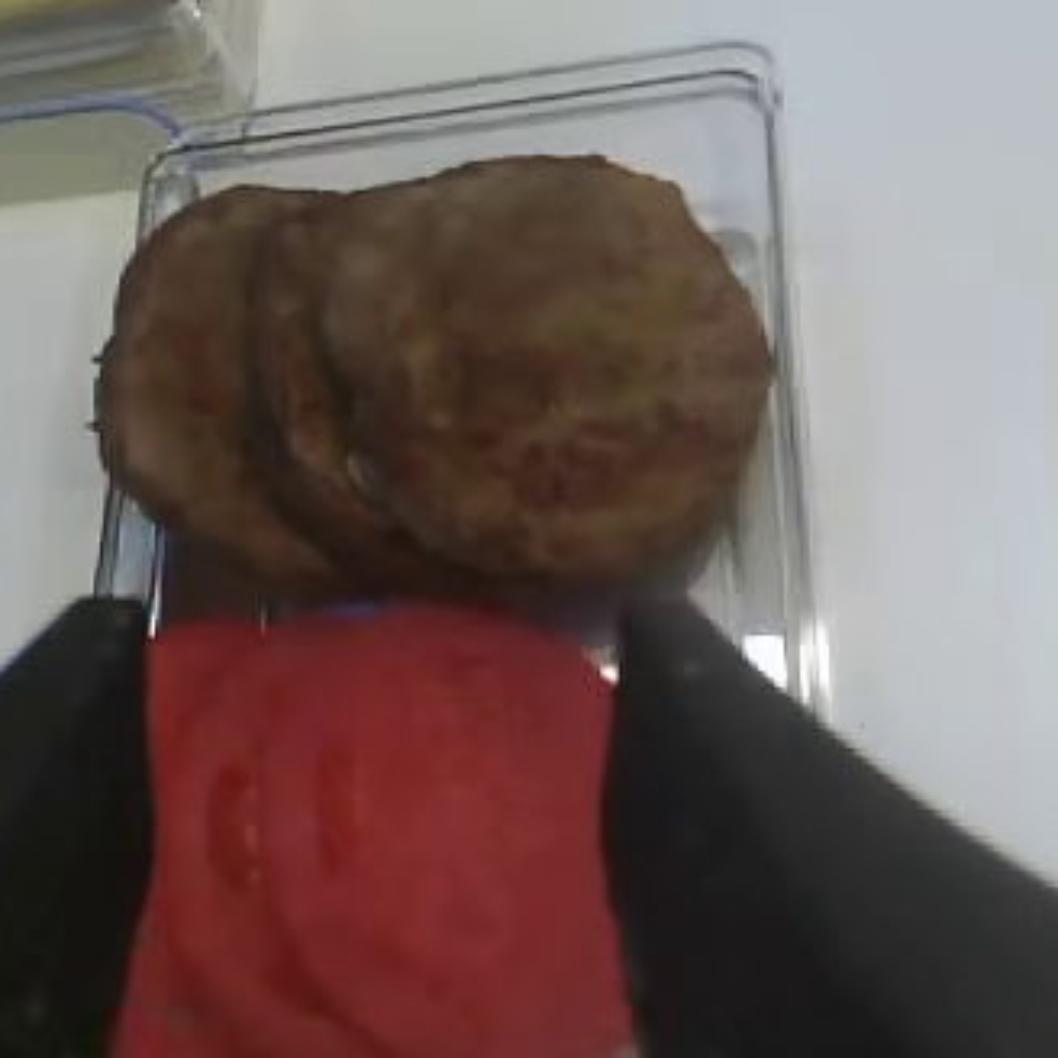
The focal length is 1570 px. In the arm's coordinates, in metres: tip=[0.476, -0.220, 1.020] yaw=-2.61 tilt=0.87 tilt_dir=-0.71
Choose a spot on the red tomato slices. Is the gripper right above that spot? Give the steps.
Red tomato slices: pixel (391, 843)
Where the gripper would land: (746, 946)
Error right in the image ≈ -0.053 m
Error up in the image ≈ 0.014 m
Image right, in the arm's axes = (cos(yaw), sin(yaw)) = (cos(-2.61), sin(-2.61)) = (-0.862, -0.507)
Image up, in the arm's axes = (-sin(yaw), cos(yaw)) = (0.507, -0.862)
Move = error right · image right + error up · image up = -0.053 · (-0.862, -0.507) + 0.014 · (0.507, -0.862) = (0.053, 0.015) m
Target = tip + move = (0.476, -0.220) + (0.053, 0.015) = (0.529, -0.205) m
Length of the move = √(0.053² + 0.015²) = 0.055 m
Lined up (within 0.02 m)? 0.055 ≥ 0.02, so no
